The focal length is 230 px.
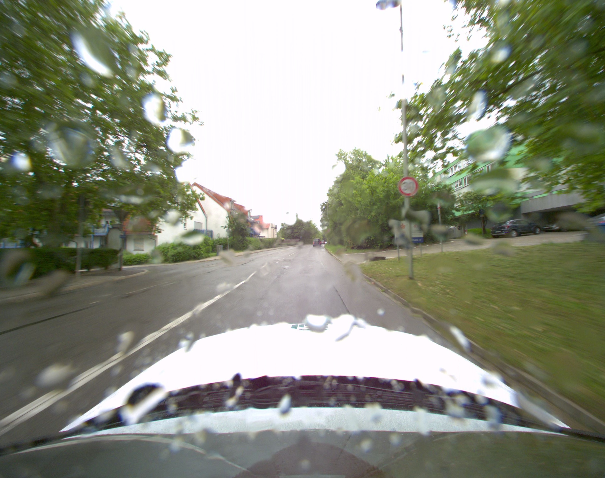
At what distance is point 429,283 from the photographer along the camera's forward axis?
625 centimetres

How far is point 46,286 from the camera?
8321 millimetres

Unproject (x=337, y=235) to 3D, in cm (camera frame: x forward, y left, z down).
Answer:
(3603, -489, -28)

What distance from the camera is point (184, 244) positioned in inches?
861

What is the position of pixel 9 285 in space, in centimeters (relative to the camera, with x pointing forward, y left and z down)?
(834, 1094, 175)

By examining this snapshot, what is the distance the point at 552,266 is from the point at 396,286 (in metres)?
4.85

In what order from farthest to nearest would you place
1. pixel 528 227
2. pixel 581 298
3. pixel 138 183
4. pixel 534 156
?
pixel 528 227 > pixel 138 183 > pixel 534 156 > pixel 581 298

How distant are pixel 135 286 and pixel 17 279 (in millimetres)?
6039

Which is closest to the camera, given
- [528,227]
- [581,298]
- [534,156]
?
[581,298]

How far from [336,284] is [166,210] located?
12.4 metres

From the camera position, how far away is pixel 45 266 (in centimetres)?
943

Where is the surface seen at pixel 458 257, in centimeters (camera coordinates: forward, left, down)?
(1075, -722, 93)

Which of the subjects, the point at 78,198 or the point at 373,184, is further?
the point at 78,198

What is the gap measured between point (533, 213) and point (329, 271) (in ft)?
88.6

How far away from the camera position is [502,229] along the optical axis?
68.7 feet

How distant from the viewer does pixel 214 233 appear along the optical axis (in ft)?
123

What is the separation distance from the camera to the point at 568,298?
4239mm

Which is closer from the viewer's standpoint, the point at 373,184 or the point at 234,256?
the point at 373,184

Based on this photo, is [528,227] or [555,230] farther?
[555,230]

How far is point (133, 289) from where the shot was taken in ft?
24.5

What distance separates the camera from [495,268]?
23.8 feet

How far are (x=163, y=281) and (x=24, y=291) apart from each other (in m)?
3.91

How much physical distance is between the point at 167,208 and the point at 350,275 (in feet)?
41.3
